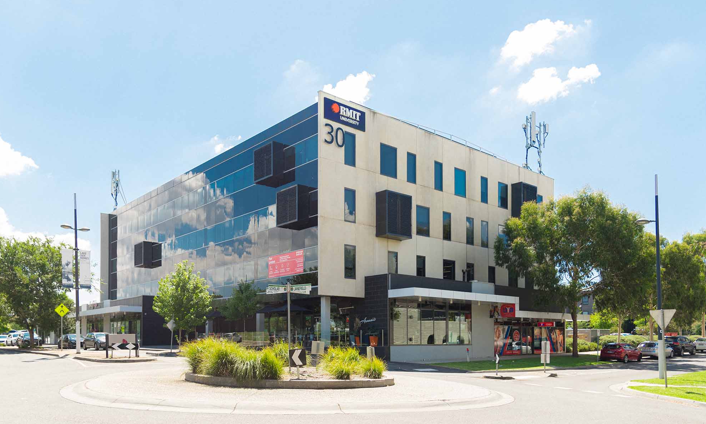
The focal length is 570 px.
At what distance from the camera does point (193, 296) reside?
41.4 metres

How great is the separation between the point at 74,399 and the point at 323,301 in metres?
21.9

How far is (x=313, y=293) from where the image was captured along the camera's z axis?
35.3 metres

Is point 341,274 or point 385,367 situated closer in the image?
point 385,367

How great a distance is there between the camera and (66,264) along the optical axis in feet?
152

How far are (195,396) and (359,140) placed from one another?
2533 cm

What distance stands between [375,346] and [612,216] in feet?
60.1

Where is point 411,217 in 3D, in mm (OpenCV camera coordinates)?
(4070, 382, 39773)

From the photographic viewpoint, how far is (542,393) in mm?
19047

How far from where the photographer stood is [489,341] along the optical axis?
4194 centimetres

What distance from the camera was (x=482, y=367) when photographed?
3187 centimetres

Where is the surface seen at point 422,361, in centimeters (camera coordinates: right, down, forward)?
(432, 930, 3574)

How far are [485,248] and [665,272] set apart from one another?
17.1 meters

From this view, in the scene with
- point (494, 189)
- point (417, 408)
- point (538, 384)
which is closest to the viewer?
point (417, 408)

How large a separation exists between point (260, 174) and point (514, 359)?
71.3ft

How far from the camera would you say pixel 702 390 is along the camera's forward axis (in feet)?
61.4

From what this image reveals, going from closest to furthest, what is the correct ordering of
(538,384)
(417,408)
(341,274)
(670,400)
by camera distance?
(417,408), (670,400), (538,384), (341,274)

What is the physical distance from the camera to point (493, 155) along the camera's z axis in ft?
156

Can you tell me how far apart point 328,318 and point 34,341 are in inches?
1410

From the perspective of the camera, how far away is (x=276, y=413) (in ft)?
42.1

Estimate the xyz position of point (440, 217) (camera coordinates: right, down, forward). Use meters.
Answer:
(6.41, 0.38, 42.18)

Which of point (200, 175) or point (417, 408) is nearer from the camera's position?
point (417, 408)

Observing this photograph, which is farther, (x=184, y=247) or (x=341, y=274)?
(x=184, y=247)
